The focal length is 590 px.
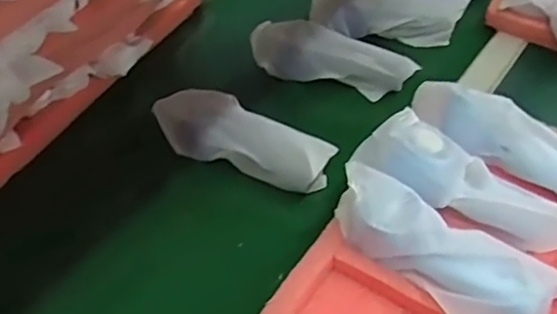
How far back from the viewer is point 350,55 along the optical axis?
2.265 feet

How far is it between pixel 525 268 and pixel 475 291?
0.137 feet

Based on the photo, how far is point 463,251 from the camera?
46.2cm

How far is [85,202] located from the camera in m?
0.760

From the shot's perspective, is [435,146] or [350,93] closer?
[435,146]

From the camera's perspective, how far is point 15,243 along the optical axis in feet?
2.324

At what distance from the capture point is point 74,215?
751 millimetres

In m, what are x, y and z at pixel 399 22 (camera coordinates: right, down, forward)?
(0.157, -0.175, 0.769)

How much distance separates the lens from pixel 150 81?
2.558ft

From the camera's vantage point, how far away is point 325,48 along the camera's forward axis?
0.686m

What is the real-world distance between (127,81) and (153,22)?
8.4 centimetres

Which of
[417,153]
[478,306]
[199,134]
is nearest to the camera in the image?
[478,306]

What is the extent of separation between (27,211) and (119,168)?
125 mm

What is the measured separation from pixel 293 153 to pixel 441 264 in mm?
180

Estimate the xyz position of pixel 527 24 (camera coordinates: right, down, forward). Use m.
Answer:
(0.315, -0.168, 0.754)

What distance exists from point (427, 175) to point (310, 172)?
0.115m

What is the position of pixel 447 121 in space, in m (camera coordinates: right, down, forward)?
(0.167, -0.035, 0.587)

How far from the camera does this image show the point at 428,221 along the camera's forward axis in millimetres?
484

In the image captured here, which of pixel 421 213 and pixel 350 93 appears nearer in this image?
pixel 421 213

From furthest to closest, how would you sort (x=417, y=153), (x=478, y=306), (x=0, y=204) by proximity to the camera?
(x=0, y=204) > (x=417, y=153) > (x=478, y=306)

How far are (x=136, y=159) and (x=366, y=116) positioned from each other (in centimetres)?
30.8

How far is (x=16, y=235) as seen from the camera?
710 millimetres

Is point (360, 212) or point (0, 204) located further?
point (0, 204)
